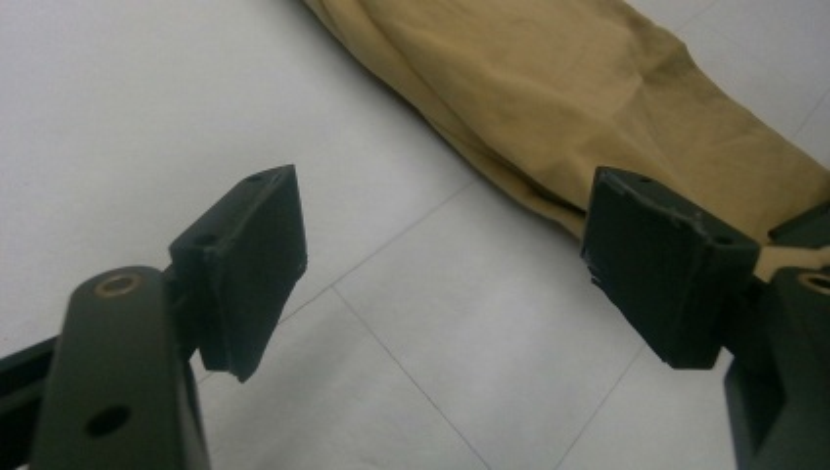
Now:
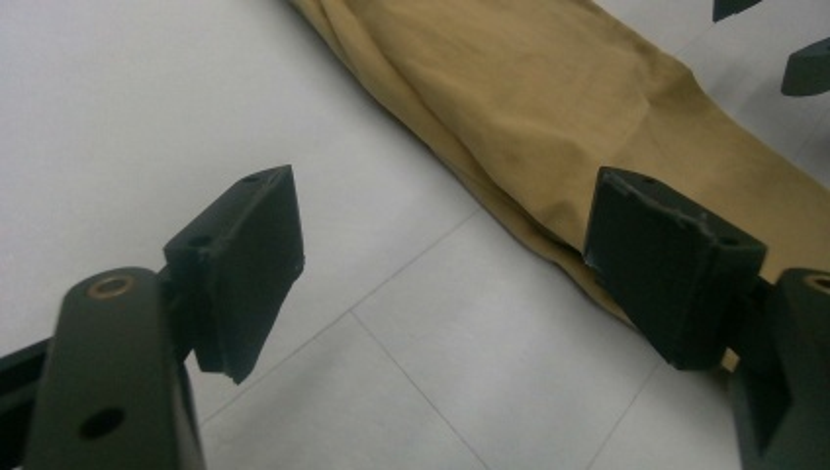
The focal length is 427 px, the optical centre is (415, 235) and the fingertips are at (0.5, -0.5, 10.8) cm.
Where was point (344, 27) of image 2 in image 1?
out of view
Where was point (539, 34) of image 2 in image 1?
[531, 3]
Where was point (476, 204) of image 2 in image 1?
[469, 170]
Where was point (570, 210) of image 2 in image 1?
[571, 169]
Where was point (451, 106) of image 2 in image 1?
[440, 66]
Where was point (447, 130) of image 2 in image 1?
[435, 94]
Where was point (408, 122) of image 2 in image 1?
[395, 85]
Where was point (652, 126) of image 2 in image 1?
[646, 99]
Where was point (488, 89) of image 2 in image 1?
[480, 47]
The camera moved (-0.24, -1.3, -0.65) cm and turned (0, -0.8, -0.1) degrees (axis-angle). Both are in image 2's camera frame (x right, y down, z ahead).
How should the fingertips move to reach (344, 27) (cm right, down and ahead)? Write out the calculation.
Same point in image 1: out of view, so can't triangulate
Depth ≈ 18.8 cm
Right of the camera = (x - centre x) * depth / focal length = (344 - 415) * 18.8 / 427 = -3.1 cm
Down from the camera = (y - centre y) * depth / focal length = (27 - 235) * 18.8 / 427 = -9.2 cm
Offset = (right, down, depth) - fingertips = (-3.1, -9.2, 18.8) - (0.5, -0.5, 10.8) = (-3.6, -8.7, 8.0) cm
If I closed now, would that point be between the fingertips? no
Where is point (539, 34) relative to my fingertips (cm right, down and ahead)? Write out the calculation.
Same point in image 1: (531, 3)
Lens distortion: small
With the camera's turn undone = (531, 3) rotated by (0, 0.8, 0.1) degrees = (538, 2)
Disparity in y = 2 - 34 = -32 px
Pixels from centre = 2 - 235 = -233 px
Depth = (focal length * move down - pixels from centre * move ahead) / disparity = (427 * (-1.3) - (-233) * (-0.65)) / (-32) = (-555.1 - 151.45) / (-32) = -706.55 / (-32) = 22.1 cm
Right of the camera = (x - centre x) * depth / focal length = (539 - 415) * 22.1 / 427 = 6.4 cm
Down from the camera = (y - centre y) * depth / focal length = (34 - 235) * 22.1 / 427 = -10.4 cm
Offset = (right, down, depth) - fingertips = (6.4, -10.4, 22.1) - (0.5, -0.5, 10.8) = (5.9, -9.9, 11.3) cm
If I closed now, would that point be between the fingertips? no
